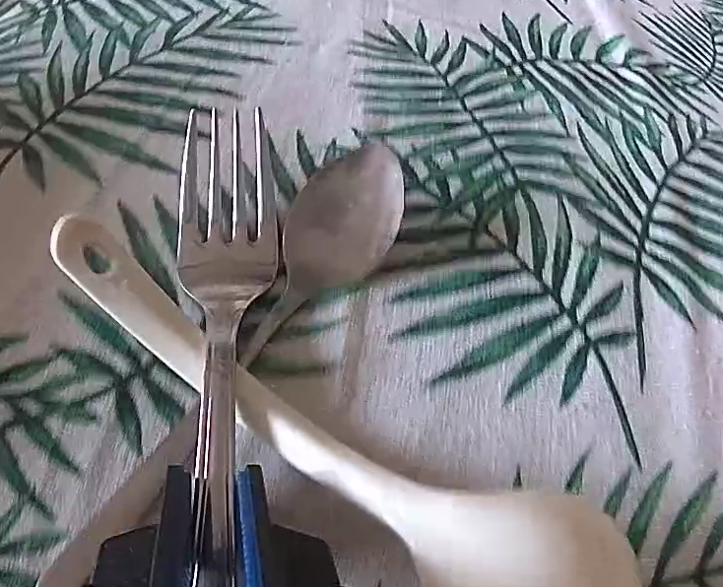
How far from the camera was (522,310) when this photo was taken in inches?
6.36

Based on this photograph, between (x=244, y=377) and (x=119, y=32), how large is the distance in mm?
163

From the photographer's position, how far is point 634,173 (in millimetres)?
203

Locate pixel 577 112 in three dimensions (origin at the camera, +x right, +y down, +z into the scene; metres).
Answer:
(0.085, -0.068, 0.215)

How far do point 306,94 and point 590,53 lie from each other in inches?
5.42

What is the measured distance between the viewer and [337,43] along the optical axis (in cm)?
22.2

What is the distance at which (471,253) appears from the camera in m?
0.170

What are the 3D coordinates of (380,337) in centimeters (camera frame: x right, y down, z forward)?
(0.5, 1.1, 15.1)

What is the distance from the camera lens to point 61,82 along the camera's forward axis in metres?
0.197

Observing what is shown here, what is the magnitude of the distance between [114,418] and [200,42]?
0.152 metres

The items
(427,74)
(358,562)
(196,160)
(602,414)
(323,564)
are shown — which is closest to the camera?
(323,564)

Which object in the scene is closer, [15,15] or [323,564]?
[323,564]

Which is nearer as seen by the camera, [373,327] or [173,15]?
[373,327]

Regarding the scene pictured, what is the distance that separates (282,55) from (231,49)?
0.76 inches

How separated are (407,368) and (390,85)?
111 mm

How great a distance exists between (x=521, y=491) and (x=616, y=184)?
0.118 metres

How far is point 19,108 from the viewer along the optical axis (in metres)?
0.187

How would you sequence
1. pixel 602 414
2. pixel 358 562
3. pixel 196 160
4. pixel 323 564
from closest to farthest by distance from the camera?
pixel 323 564, pixel 358 562, pixel 602 414, pixel 196 160

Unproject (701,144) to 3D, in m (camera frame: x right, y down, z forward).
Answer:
(0.145, -0.062, 0.219)

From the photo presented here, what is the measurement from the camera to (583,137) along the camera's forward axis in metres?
0.209

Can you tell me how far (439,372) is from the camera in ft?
0.484

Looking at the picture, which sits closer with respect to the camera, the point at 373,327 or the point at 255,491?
the point at 255,491

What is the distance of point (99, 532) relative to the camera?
0.114 m
